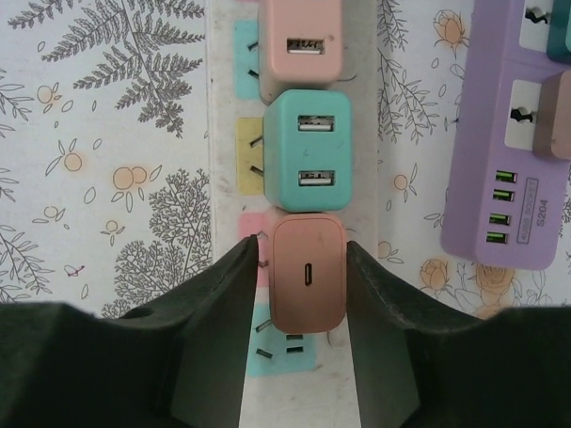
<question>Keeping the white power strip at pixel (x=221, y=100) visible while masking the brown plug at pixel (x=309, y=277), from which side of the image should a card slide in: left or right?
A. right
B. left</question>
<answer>A</answer>
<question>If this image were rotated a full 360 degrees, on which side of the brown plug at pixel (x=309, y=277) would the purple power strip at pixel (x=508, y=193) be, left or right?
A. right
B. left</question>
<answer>A</answer>
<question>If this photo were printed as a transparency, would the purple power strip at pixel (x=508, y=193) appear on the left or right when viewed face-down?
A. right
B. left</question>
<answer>B</answer>
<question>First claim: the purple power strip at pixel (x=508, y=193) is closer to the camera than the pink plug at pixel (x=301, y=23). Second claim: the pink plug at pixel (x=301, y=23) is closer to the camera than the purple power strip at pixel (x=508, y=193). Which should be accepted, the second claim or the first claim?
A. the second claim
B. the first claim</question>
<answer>A</answer>
